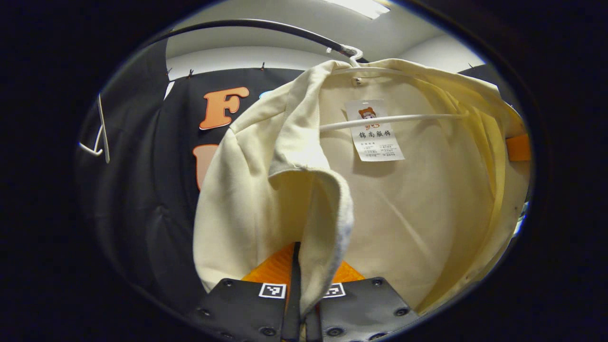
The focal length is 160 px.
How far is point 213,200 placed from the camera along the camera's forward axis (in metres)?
0.137

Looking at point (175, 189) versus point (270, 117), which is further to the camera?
point (175, 189)

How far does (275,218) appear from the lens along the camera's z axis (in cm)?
14.2

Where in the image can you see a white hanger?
[394,118]

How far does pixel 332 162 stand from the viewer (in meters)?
0.160

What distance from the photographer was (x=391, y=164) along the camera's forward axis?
5.96 inches

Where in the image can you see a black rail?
(266, 24)

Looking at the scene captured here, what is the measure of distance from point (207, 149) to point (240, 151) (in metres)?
0.621

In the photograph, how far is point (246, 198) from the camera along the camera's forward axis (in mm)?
138

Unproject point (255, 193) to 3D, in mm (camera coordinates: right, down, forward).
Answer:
(-48, 23, 144)

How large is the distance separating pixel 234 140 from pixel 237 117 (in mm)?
676

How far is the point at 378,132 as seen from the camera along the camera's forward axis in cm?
15.8

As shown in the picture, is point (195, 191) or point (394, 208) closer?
point (394, 208)

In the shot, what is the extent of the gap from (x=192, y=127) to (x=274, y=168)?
824 millimetres

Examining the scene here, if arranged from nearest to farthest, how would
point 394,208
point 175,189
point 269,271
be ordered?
1. point 269,271
2. point 394,208
3. point 175,189

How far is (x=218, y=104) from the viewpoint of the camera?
0.682 metres

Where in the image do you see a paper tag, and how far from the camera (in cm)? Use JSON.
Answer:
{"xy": [375, 133], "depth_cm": 15.9}

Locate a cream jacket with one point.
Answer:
(418, 209)

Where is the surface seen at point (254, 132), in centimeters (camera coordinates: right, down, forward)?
(-5.6, -5.3, 16.2)

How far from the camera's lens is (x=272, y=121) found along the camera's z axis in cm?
16.7

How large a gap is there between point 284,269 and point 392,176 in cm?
14.8
